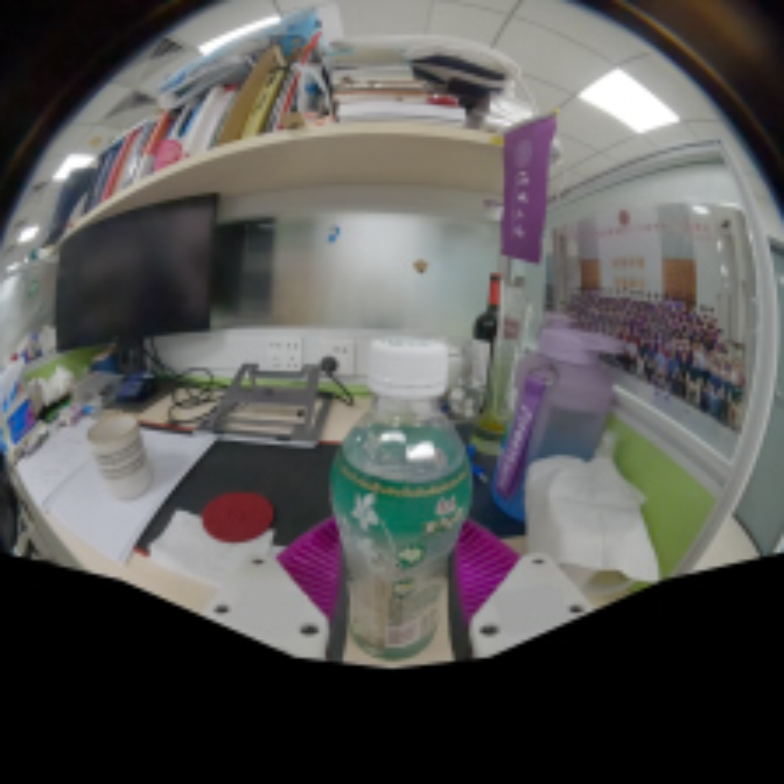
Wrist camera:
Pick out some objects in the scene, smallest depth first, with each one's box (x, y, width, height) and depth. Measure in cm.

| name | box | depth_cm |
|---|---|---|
| white tissue pack | [525, 455, 137, 126] | 17.6 |
| purple pennant flag | [500, 116, 56, 146] | 25.3 |
| red round coaster | [203, 494, 70, 48] | 28.2 |
| black desk mat | [136, 441, 389, 221] | 36.6 |
| wine bottle | [472, 273, 28, 112] | 56.4 |

